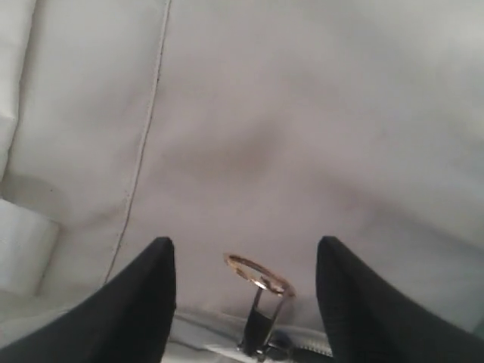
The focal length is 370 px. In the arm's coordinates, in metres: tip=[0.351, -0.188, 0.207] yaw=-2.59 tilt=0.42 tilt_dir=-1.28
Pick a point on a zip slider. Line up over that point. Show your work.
Zip slider: pixel (259, 344)
Where the gripper would land: (226, 231)
Gap right in the image ~ 0.017 m
Gap up in the image ~ -0.056 m
Image right, in the arm's axes = (cos(yaw), sin(yaw)) = (cos(-2.59), sin(-2.59)) = (-0.852, -0.524)
Image up, in the arm's axes = (-sin(yaw), cos(yaw)) = (0.524, -0.852)
Move = gap right * image right + gap up * image up = 0.017 * (-0.852, -0.524) + (-0.056) * (0.524, -0.852) = (-0.044, 0.039) m
Goal = tip + move = (0.351, -0.188) + (-0.044, 0.039) = (0.307, -0.149) m
Length of the move = sqrt((-0.044)**2 + 0.039**2) = 0.059 m
Lined up already (within 0.02 m)? 0.059 >= 0.02, so no
